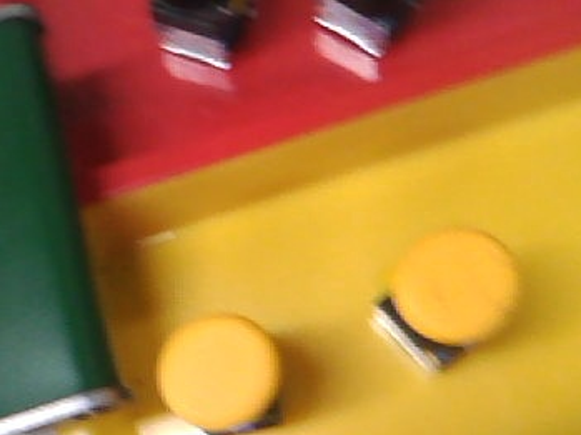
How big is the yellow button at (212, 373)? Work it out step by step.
Physical size ≈ 3.9 cm
Edges: (157, 373), (280, 373)
Apparent size = 280 - 157 = 123 px
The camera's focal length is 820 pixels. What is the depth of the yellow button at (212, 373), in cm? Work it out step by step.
Distance from the camera = focal length * physical size / apparent size = 820 * 3.9 / 123 = 26.0 cm
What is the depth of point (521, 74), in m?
0.311
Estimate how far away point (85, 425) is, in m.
0.309
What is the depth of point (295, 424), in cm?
32.6
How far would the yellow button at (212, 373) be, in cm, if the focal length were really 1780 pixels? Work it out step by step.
Distance from the camera = focal length * physical size / apparent size = 1780 * 3.9 / 123 = 56.4 cm
